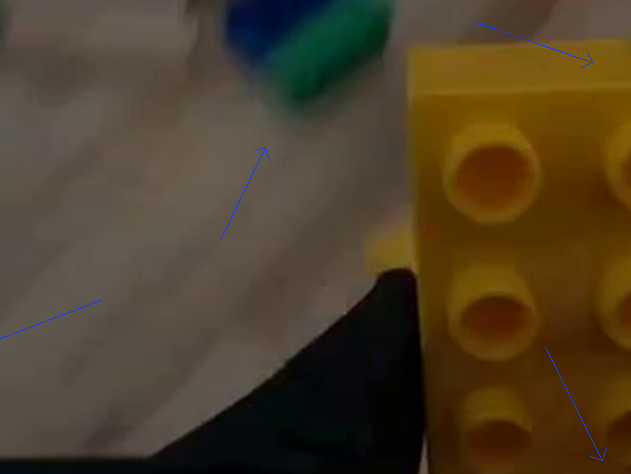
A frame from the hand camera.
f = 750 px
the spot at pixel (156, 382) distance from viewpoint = 32.2 centimetres
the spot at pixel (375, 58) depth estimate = 36.1 centimetres
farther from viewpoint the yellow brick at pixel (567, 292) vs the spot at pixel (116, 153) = the spot at pixel (116, 153)
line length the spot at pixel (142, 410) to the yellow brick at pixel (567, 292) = 26.5 centimetres
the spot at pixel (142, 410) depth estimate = 31.9 centimetres
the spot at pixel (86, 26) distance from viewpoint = 34.1 centimetres
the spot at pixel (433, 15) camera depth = 36.9 centimetres
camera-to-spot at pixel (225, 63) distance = 35.9 centimetres
